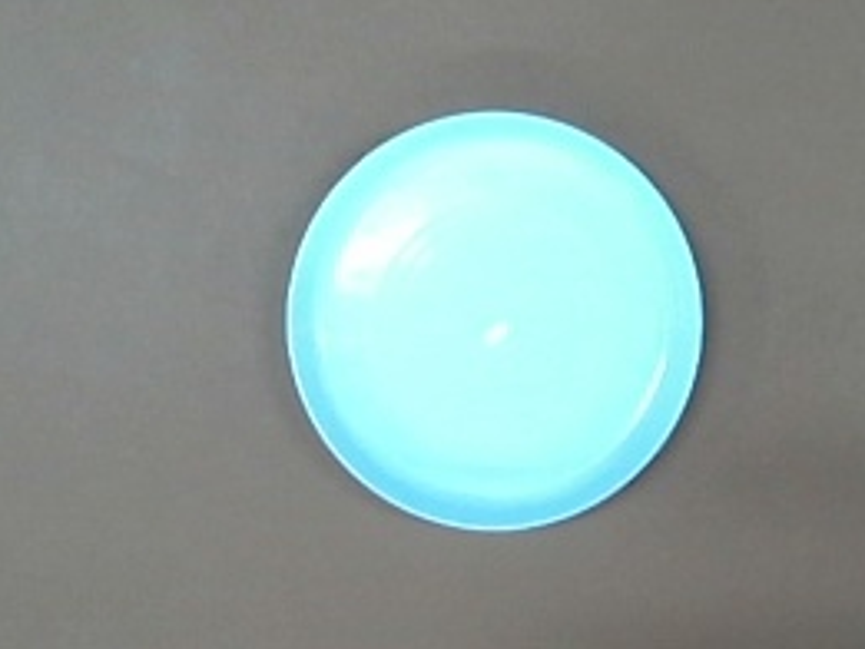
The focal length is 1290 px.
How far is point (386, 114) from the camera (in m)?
0.580
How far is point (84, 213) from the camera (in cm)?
58.7
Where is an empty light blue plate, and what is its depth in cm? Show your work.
Location: (492, 316)
Endpoints: (495, 110), (495, 531)
Apparent size = 531 - 110 = 421 px
Actual size ~ 18.7 cm
Depth = focal length * actual size / apparent size = 1290 * 18.7 / 421 = 57.3 cm
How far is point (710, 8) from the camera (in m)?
0.572
